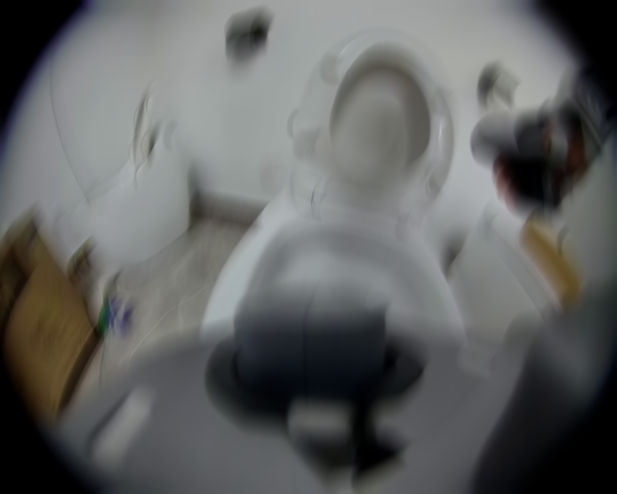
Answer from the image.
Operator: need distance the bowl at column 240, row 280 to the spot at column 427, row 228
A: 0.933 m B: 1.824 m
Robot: A
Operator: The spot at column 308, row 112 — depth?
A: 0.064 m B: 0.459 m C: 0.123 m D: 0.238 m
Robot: D
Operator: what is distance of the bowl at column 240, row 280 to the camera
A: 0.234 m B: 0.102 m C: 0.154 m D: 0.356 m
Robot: C
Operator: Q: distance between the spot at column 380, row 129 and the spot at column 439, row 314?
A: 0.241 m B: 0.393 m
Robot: B
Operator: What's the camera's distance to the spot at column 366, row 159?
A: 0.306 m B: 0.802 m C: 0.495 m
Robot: A
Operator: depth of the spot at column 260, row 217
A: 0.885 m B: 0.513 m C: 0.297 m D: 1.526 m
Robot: A
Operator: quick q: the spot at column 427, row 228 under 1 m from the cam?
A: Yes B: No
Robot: A
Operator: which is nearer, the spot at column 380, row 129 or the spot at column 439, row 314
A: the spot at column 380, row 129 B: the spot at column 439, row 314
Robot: B
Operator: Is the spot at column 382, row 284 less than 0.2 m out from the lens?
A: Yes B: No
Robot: B
